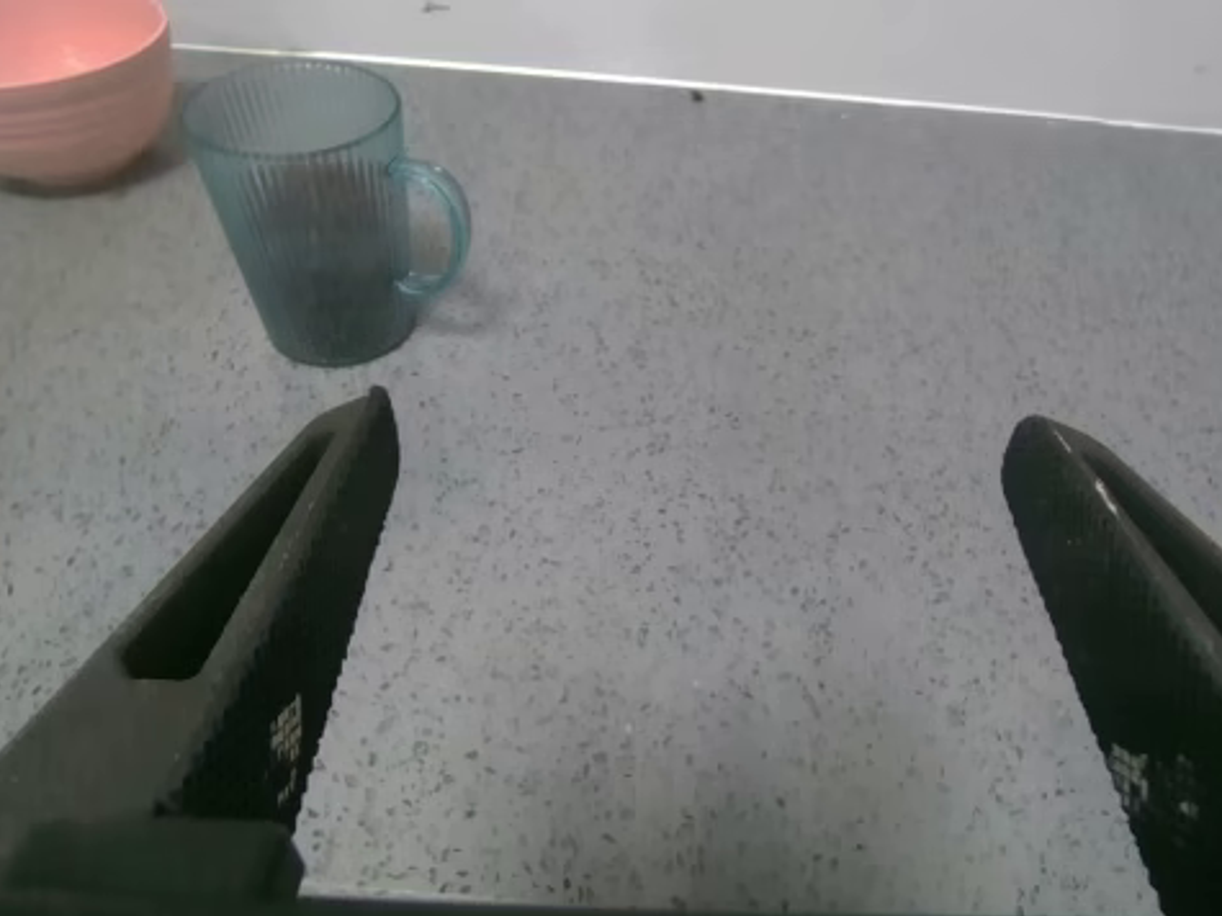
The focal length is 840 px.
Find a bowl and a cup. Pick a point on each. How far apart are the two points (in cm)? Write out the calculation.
Bowl: at (19, 93), depth ≈ 40.5 cm
Cup: at (320, 219), depth ≈ 32.9 cm
Offset in the image plane ≈ 19.7 cm
Depth offset = 40.5 - 32.9 = 7.6 cm
Distance = √(offset in the image plane² + depth offset²) = √(19.7² + 7.6²) = 21.1 cm
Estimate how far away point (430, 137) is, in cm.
54.4
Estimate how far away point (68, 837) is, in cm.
6.1
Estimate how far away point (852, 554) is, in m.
0.329
